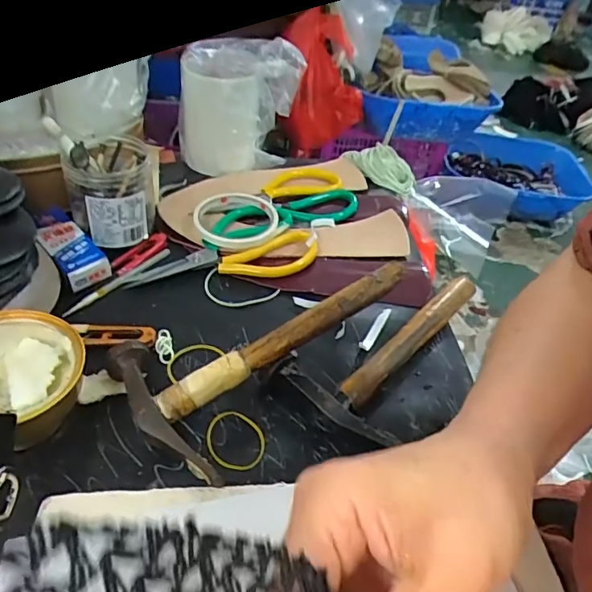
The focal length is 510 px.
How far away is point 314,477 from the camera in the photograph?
0.17 meters

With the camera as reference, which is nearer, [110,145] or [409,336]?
[409,336]

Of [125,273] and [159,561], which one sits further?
[125,273]

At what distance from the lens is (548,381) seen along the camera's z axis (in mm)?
236

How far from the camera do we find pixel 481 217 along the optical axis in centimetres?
86.4

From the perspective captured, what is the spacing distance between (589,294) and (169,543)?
0.27 m

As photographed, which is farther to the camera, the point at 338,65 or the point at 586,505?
the point at 338,65

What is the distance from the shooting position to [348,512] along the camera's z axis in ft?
0.51

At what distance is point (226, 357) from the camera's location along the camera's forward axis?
367 millimetres

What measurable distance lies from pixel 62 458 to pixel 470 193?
72.9 cm

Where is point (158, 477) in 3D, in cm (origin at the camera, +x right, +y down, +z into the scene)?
(-9.2, 12.1, 33.8)

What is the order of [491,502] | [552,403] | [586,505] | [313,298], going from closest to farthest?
1. [491,502]
2. [552,403]
3. [586,505]
4. [313,298]

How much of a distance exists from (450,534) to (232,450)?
0.23 m

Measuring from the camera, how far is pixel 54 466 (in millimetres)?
341

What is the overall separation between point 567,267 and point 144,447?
0.31m

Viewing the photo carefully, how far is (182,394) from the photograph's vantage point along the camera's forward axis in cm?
35.1

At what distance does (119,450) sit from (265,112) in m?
0.46

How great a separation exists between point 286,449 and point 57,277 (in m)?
0.26

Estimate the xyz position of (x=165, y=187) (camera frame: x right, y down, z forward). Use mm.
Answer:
(-156, -129, 604)

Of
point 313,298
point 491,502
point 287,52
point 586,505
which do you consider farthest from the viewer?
point 287,52

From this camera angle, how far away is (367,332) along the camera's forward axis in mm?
458

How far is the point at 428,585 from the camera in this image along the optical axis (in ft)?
0.47

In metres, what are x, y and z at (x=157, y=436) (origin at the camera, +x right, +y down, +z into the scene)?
(-0.091, 0.092, 0.332)
